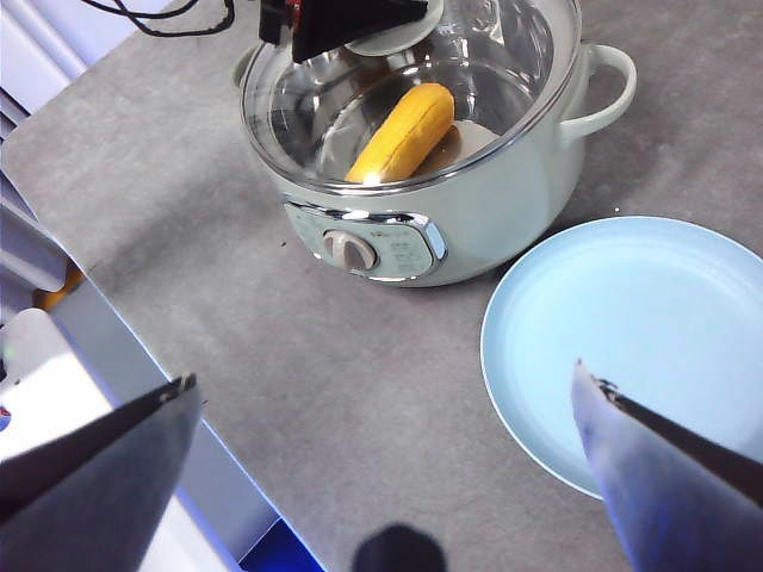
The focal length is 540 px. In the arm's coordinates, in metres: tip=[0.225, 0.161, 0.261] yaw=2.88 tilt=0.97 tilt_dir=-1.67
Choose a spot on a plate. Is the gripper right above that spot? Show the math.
Plate: at (650, 298)
Where the gripper would land: (474, 540)
Offset right in the image ≈ 0.135 m
Offset up in the image ≈ 0.149 m
Image right, in the arm's axes = (cos(yaw), sin(yaw)) = (cos(2.88), sin(2.88)) = (-0.966, 0.259)
Image up, in the arm's axes = (-sin(yaw), cos(yaw)) = (-0.259, -0.966)
Move = offset right × image right + offset up × image up = 0.135 × (-0.966, 0.259) + 0.149 × (-0.259, -0.966) = (-0.169, -0.109) m
Goal = tip + move = (0.225, 0.161) + (-0.169, -0.109) = (0.056, 0.052) m
Length of the move = √((-0.169)² + (-0.109)²) = 0.201 m
Lined up (within 0.02 m)? 0.201 ≥ 0.02, so no
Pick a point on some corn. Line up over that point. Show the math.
Corn: at (422, 116)
Where the gripper would land: (474, 540)
Offset right in the image ≈ -0.010 m
Offset up in the image ≈ 0.280 m
Image right, in the arm's axes = (cos(yaw), sin(yaw)) = (cos(2.88), sin(2.88)) = (-0.966, 0.259)
Image up, in the arm's axes = (-sin(yaw), cos(yaw)) = (-0.259, -0.966)
Move = offset right × image right + offset up × image up = -0.010 × (-0.966, 0.259) + 0.280 × (-0.259, -0.966) = (-0.063, -0.273) m
Goal = tip + move = (0.225, 0.161) + (-0.063, -0.273) = (0.162, -0.112) m
Length of the move = √((-0.063)² + (-0.273)²) = 0.280 m
Lined up to begin with (within 0.02 m)? 0.280 ≥ 0.02, so no
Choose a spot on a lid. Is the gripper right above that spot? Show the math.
Lid: at (502, 54)
Where the gripper would land: (474, 540)
Offset right in the image ≈ 0.056 m
Offset up in the image ≈ 0.343 m
Image right, in the arm's axes = (cos(yaw), sin(yaw)) = (cos(2.88), sin(2.88)) = (-0.966, 0.259)
Image up, in the arm's axes = (-sin(yaw), cos(yaw)) = (-0.259, -0.966)
Move = offset right × image right + offset up × image up = 0.056 × (-0.966, 0.259) + 0.343 × (-0.259, -0.966) = (-0.143, -0.317) m
Goal = tip + move = (0.225, 0.161) + (-0.143, -0.317) = (0.082, -0.156) m
Length of the move = √((-0.143)² + (-0.317)²) = 0.348 m
Lined up (within 0.02 m)? 0.348 ≥ 0.02, so no
